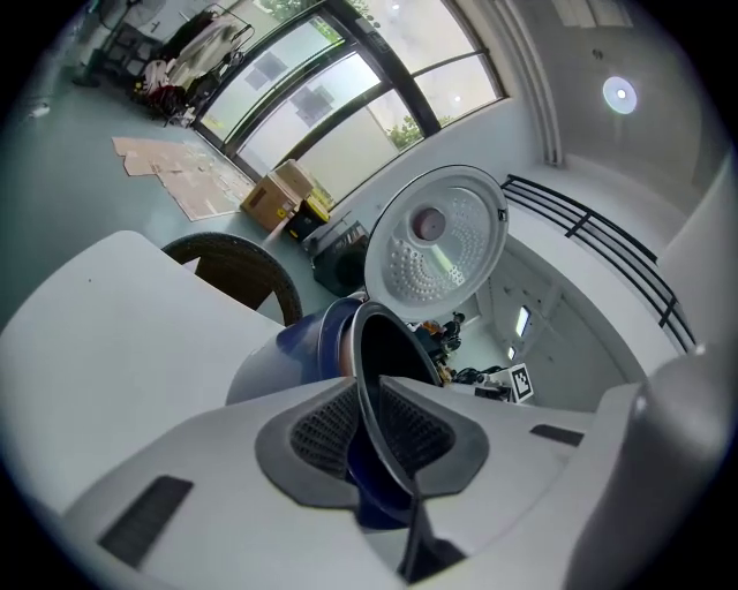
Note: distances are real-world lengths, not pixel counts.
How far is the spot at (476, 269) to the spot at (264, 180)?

2.22 m

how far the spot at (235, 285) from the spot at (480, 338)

7.82 m

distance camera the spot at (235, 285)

0.55 m

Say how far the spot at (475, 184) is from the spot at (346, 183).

3.07 m

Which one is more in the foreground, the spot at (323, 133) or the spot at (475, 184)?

the spot at (475, 184)

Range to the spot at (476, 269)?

0.30 m

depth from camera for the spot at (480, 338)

6.24 m

